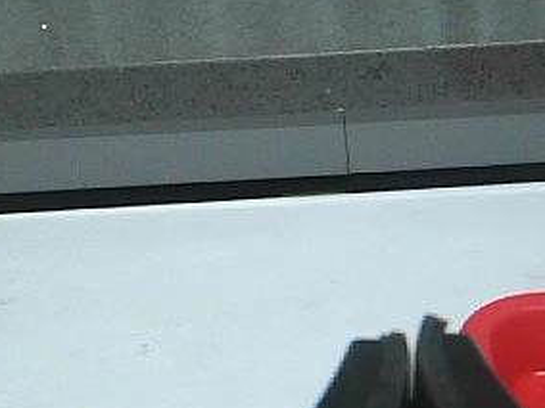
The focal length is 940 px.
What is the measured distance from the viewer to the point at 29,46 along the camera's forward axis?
654 millimetres

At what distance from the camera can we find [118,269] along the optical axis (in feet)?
1.849

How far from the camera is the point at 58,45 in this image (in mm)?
652

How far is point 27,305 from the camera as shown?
540 mm

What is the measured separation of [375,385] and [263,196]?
53.8cm

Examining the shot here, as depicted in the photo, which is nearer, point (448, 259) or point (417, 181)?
point (448, 259)

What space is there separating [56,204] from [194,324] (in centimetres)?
18.9

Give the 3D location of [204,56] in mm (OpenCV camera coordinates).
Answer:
(-42, -92, 599)

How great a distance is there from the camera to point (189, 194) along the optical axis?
63.8cm

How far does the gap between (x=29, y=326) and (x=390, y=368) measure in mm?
443

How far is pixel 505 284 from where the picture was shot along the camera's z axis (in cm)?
49.6

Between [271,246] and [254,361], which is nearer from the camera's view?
[254,361]

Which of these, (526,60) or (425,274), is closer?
(425,274)

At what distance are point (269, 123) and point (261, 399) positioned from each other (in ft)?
0.726

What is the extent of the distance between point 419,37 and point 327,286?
0.180m

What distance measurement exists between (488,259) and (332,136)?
14.1cm

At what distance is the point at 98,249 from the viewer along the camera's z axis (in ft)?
1.929

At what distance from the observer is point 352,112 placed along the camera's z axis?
0.597 metres

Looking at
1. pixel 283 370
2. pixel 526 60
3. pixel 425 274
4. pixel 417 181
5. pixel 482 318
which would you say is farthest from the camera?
pixel 417 181

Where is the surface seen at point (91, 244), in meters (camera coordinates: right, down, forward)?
(-0.108, 0.024, 0.597)

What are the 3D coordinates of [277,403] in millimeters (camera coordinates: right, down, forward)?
(3, 90, 432)

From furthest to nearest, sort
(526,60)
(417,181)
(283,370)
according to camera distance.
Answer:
1. (417,181)
2. (526,60)
3. (283,370)

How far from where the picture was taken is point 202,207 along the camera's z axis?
0.624m
